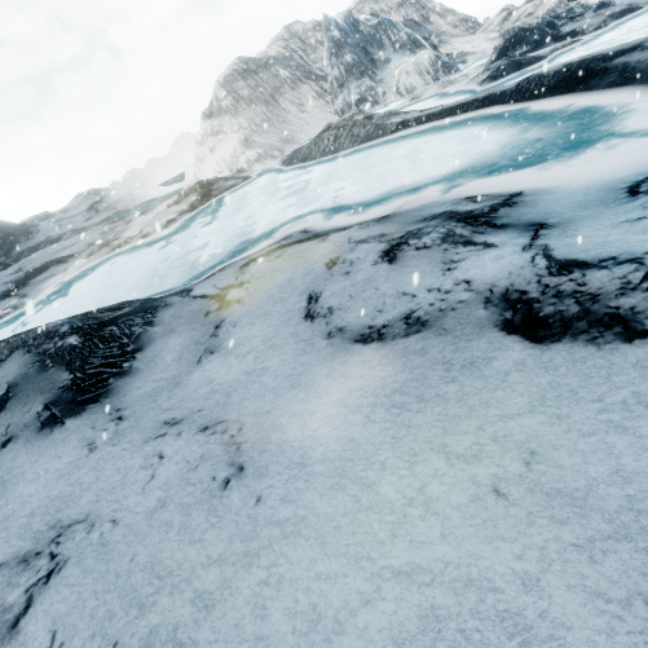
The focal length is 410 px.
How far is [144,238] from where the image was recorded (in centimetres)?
1550

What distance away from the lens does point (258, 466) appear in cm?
306

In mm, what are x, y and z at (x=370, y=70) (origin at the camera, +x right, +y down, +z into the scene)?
(2483, -14019, 23409)

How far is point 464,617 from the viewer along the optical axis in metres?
1.88

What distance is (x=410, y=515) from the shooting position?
237cm

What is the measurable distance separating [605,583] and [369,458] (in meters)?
1.33

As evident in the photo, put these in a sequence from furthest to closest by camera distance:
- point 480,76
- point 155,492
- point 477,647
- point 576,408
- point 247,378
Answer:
point 480,76
point 247,378
point 155,492
point 576,408
point 477,647

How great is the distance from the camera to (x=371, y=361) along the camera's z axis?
3.61 metres

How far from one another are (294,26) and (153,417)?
3140 cm

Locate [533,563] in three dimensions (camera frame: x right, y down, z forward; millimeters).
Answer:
(950, 1096, 1968)

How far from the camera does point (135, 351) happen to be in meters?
5.91

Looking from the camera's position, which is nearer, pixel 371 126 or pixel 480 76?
pixel 371 126

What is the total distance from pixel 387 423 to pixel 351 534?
33.4 inches

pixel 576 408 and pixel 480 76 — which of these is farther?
pixel 480 76

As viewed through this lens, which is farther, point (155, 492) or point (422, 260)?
point (422, 260)

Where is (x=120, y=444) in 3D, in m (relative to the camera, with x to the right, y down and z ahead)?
(-1.99, 1.18, 3.87)

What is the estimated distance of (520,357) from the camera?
297 cm

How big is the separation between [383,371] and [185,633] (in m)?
2.19

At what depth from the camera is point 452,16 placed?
2779 cm

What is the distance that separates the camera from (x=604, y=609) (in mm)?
1750

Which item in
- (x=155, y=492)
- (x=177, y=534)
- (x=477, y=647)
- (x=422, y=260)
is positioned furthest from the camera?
(x=422, y=260)

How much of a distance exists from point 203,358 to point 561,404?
3744 mm

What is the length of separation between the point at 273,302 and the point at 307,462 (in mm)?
2842
